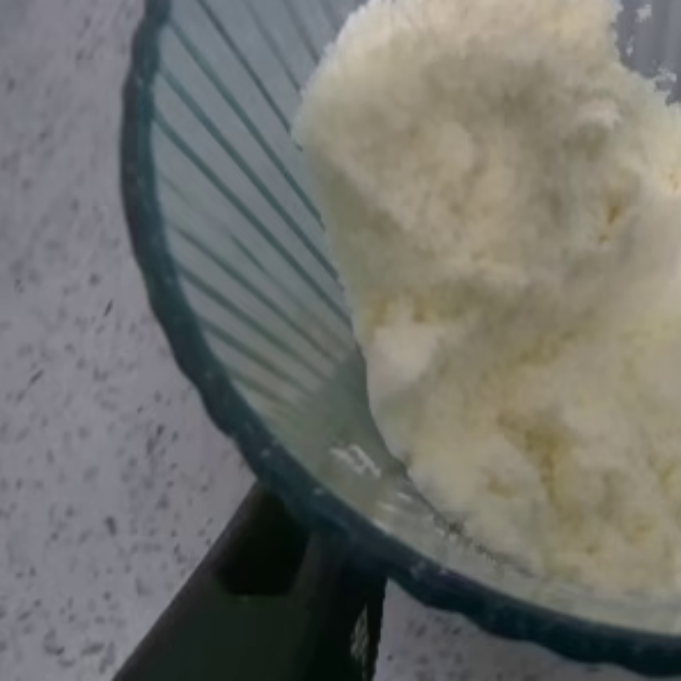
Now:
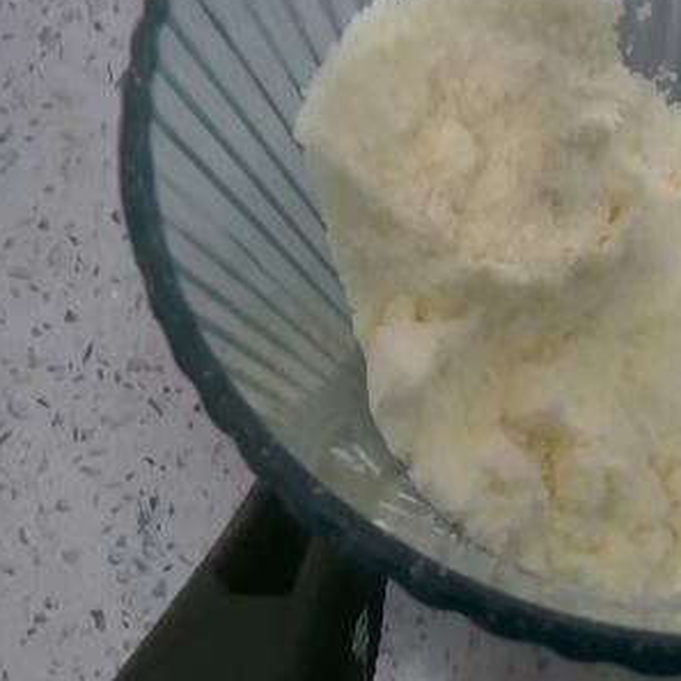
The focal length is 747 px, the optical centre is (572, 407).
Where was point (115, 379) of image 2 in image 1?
[130, 330]
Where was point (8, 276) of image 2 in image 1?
[44, 246]
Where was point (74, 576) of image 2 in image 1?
[92, 490]
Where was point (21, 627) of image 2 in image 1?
[47, 531]
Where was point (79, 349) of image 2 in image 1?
[101, 305]
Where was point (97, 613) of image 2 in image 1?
[110, 520]
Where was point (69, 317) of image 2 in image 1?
[94, 280]
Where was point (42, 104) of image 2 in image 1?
[76, 109]
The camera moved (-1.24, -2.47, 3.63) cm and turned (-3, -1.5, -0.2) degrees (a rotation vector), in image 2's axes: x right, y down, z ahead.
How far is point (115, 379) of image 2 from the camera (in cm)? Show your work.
Match in image 1: (130, 330)
Lens distortion: small
Corrected for the turn = (130, 330) rotated by (3, 1.5, 0.2) degrees = (153, 290)
Parallax in y = 290 − 379 = -89 px
Pixels from centre = 290 − 407 = -117 px
Depth = (focal length × move down − pixels from centre × move ahead) / parallax = (747 × (-2.47) − (-117) × 3.63) / (-89) = (-1845.09 − (-424.71)) / (-89) = -1420.38 / (-89) = 16.0 cm
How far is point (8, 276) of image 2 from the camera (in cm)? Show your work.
Match in image 1: (44, 246)
Lens distortion: too large to triangulate
Estimated depth ≈ 15.8 cm
